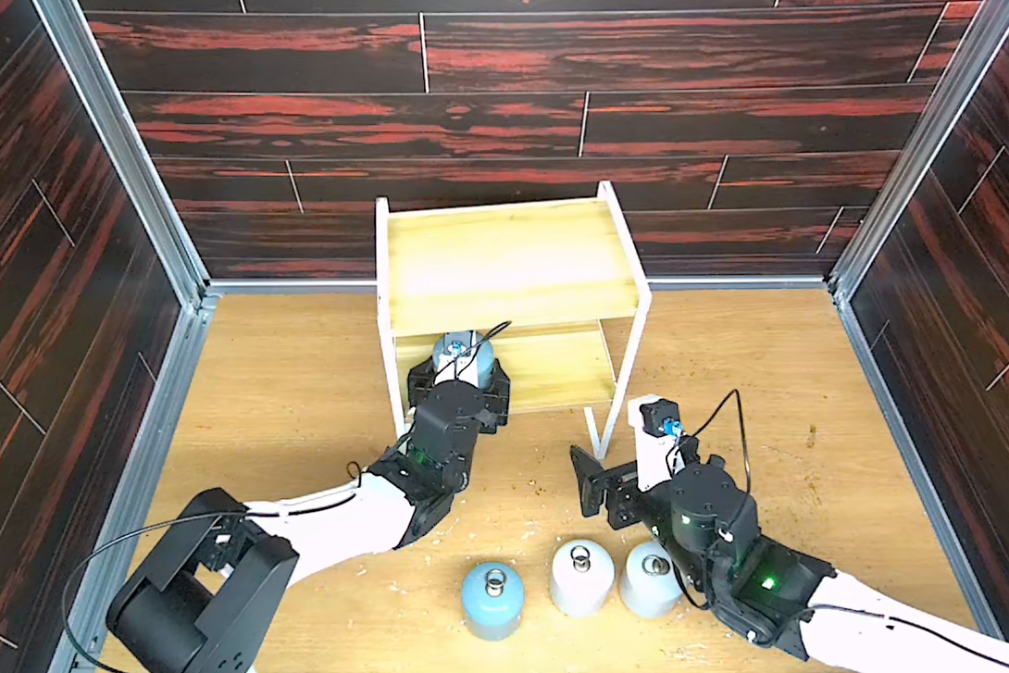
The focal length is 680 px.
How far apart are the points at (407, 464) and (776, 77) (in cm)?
73.6
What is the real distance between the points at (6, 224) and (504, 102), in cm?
64.7
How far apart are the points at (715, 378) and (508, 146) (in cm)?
49.6
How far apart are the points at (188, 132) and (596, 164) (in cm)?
61.6
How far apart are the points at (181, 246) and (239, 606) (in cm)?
87.3
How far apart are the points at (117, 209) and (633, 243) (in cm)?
77.9
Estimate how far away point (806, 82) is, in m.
0.948
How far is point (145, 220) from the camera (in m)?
1.105
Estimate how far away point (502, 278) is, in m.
0.748
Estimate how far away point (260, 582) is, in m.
0.460
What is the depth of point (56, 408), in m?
0.886
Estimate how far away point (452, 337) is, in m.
0.750
